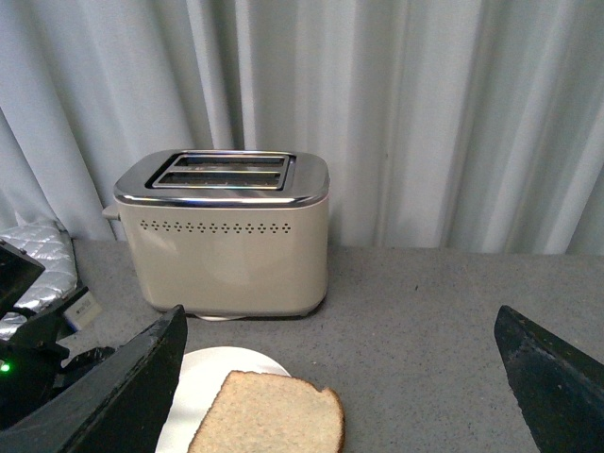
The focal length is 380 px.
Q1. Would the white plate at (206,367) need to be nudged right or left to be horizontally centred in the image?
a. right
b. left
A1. a.

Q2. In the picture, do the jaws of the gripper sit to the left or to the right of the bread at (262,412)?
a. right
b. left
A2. a.

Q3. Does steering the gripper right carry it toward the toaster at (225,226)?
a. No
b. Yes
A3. a.

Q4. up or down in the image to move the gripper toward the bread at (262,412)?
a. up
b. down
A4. b.

